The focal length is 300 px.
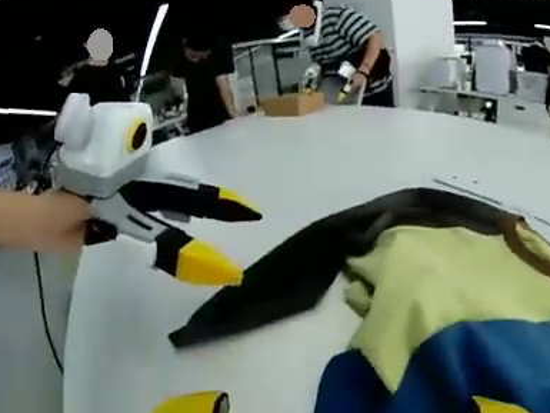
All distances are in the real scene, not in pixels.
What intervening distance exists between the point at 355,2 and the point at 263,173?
3.058 meters

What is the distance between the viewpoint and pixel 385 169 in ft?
1.691

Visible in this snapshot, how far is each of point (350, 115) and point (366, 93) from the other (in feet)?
1.454

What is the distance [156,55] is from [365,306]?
19.899 ft

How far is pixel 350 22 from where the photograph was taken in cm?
130.5

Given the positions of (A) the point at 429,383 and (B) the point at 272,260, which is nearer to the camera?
(A) the point at 429,383

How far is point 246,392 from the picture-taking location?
178 mm

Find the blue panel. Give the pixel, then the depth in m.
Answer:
[486,380], 0.111 m

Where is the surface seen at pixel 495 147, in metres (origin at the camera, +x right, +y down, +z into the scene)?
(0.490, -0.159, 0.557)

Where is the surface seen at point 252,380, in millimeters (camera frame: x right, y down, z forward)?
(-21, 119, 186)

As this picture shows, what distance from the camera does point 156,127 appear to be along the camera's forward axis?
16.427 ft

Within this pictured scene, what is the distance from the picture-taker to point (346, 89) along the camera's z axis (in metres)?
1.419

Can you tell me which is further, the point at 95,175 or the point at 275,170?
the point at 275,170

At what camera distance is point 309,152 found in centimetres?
71.2

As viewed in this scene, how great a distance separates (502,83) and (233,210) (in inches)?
93.89

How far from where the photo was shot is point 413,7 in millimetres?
2333

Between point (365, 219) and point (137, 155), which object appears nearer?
point (137, 155)

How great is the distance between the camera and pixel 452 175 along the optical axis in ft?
1.460
